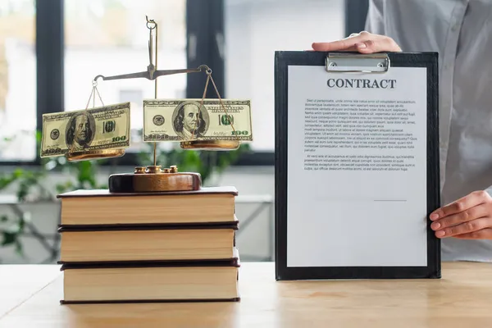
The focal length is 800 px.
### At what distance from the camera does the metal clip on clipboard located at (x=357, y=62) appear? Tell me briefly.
Somewhere near 1.24m.

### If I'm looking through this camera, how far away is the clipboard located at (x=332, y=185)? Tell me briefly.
The camera is 1.23m from the clipboard located at (x=332, y=185).

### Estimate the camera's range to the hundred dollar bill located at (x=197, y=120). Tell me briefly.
About 1.13m.

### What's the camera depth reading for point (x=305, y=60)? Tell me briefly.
I'd say 1.24m.

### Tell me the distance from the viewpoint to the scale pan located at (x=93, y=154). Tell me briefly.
I'd say 1.12m.

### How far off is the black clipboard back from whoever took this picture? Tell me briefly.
The depth is 1.23m.

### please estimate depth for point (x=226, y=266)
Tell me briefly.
It's about 1.09m away.

